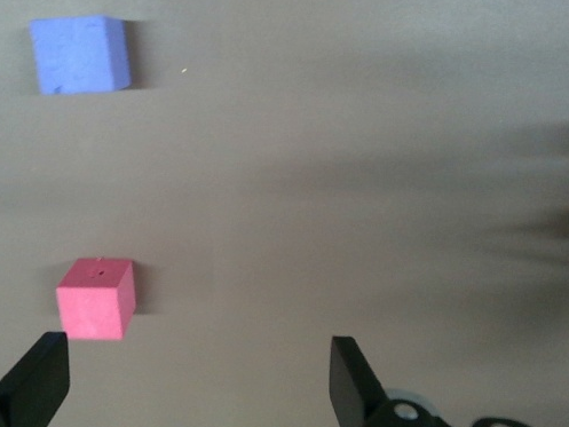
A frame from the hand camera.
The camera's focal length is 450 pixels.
Q: how to center the jaws on the purple block located at <80, 50>? left or right, up or down, how much
A: Left: 10.8 centimeters, then up: 15.8 centimeters
Q: Report the distance the purple block located at <80, 50> lies ahead of the fingertips along the gripper's heading.
A: Approximately 20.4 centimeters
